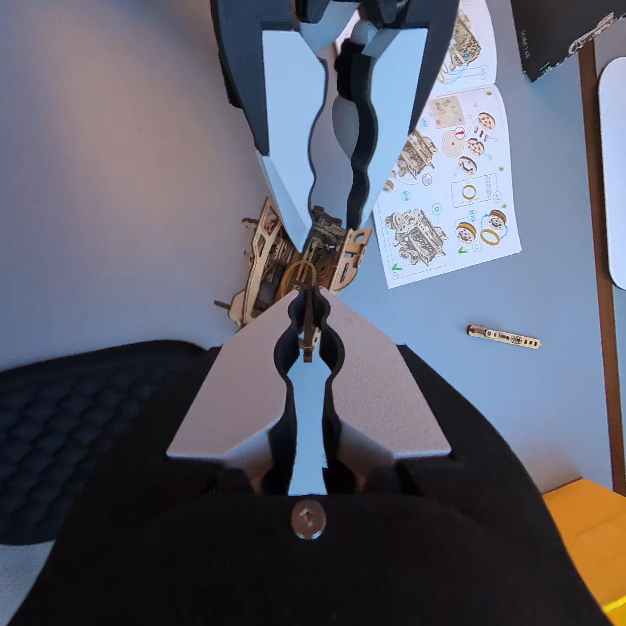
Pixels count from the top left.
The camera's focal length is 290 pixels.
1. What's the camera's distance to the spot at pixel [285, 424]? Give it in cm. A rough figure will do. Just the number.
7
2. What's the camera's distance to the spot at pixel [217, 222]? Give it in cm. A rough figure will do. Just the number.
23
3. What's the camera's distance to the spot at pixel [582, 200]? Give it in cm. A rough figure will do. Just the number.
29
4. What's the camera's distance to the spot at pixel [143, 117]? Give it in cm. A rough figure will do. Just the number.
21
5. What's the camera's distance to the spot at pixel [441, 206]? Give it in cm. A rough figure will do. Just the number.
26
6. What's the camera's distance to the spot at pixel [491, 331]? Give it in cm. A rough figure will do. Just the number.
27
